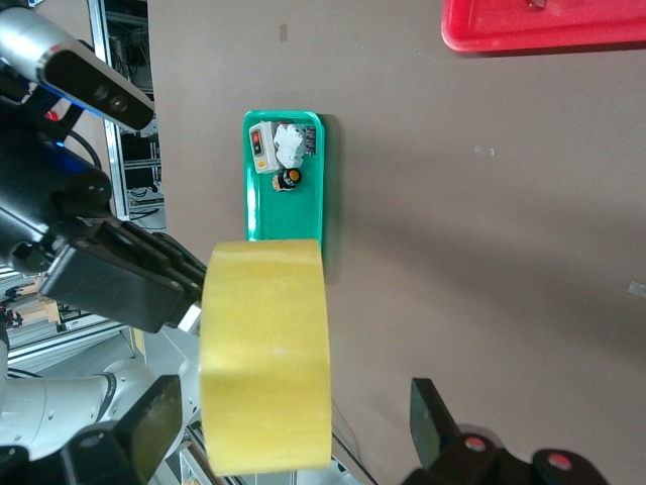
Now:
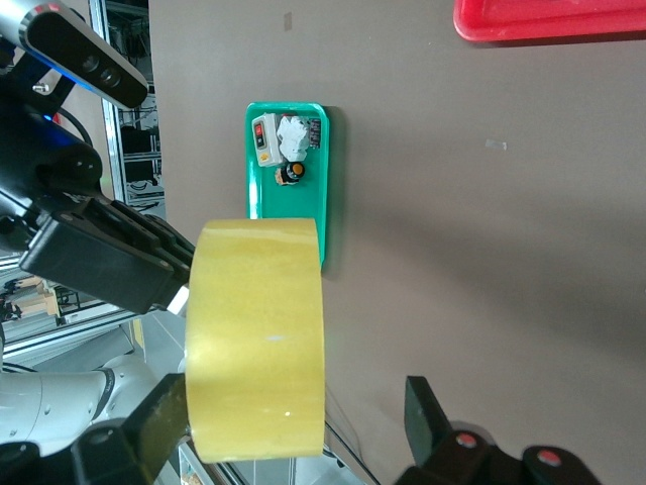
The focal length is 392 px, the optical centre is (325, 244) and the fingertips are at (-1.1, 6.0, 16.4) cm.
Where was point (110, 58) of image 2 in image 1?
[118, 85]
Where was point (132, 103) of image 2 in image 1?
[139, 125]
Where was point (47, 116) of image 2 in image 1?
[60, 143]
